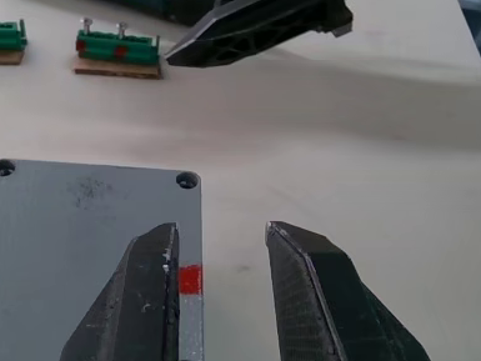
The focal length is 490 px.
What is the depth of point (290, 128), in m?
0.267
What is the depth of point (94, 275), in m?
0.140
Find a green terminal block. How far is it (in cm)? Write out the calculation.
Position in the image: (124, 49)
Edge pixels: (76, 37), (158, 49)
Size in pixels = √((158 − 76)² + (49 − 37)²) = 83 px
Real size ≈ 4.6 cm
Depth = focal length × real size ÷ size in pixels = 490 × 4.6 ÷ 83 = 27.2 cm
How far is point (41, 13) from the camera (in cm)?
31.3
